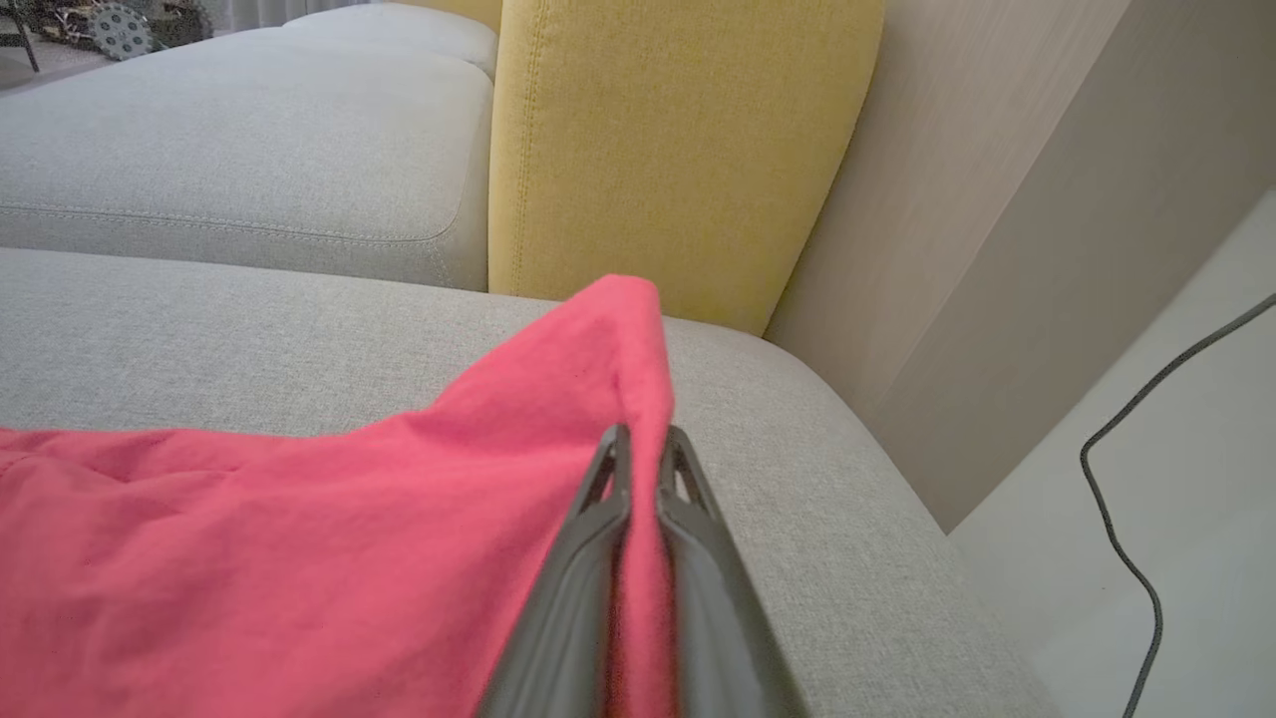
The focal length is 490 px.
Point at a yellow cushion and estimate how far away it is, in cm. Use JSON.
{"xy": [680, 103], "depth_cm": 38.1}
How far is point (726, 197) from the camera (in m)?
0.438
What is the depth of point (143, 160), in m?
0.428
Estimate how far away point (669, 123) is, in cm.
38.9
